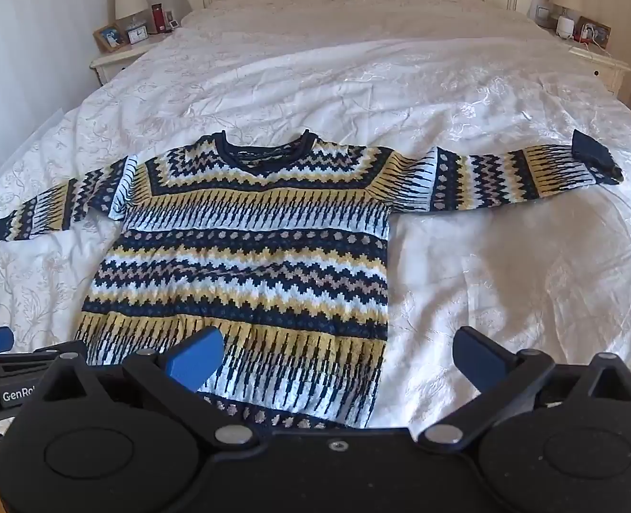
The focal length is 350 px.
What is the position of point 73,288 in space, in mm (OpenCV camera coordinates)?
(-350, 48, 424)

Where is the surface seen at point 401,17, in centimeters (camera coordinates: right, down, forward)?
(30.6, -89.5, 108.6)

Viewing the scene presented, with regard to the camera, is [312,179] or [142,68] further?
[142,68]

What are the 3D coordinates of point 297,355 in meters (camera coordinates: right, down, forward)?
(-0.018, 0.097, 0.340)

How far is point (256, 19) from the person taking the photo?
3.785 feet

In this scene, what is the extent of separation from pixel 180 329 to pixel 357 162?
350 millimetres

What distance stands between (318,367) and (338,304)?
7.3 centimetres

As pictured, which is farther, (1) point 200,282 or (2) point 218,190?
(2) point 218,190

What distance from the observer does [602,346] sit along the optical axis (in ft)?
0.79

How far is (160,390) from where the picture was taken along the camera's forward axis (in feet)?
0.24

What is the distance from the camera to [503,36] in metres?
0.95

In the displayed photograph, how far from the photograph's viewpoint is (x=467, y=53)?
85.1 centimetres

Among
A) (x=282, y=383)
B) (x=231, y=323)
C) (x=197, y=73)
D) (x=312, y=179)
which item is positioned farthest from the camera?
(x=197, y=73)

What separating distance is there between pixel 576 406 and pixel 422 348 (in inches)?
11.61

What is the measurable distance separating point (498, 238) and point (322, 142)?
0.32m

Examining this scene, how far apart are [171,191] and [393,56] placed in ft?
2.22

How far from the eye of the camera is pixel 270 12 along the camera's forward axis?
117.9 cm

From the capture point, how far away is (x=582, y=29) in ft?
3.85

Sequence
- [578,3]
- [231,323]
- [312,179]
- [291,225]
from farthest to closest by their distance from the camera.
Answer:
1. [578,3]
2. [312,179]
3. [291,225]
4. [231,323]

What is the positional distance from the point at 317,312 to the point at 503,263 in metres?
0.22

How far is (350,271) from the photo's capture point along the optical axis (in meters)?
0.40

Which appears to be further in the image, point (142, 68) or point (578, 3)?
point (578, 3)

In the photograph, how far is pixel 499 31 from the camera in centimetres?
99.2
